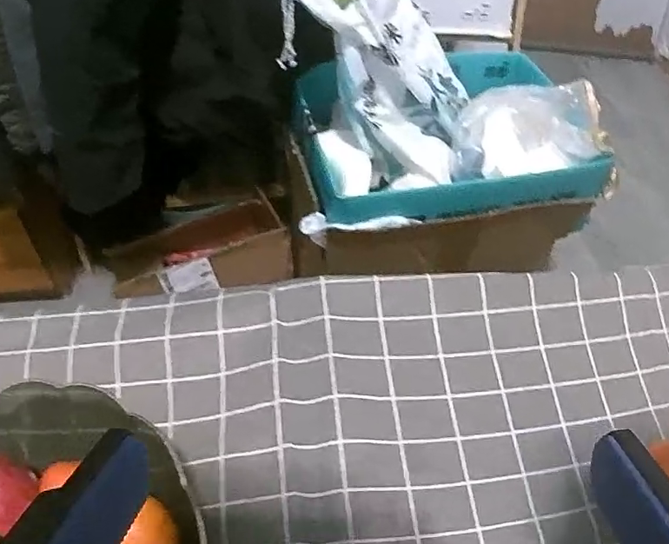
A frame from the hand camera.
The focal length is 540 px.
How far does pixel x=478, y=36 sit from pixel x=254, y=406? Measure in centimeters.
65.8 cm
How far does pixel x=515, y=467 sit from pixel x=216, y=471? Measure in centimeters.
19.8 cm
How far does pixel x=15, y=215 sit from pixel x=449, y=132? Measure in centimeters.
65.1 cm
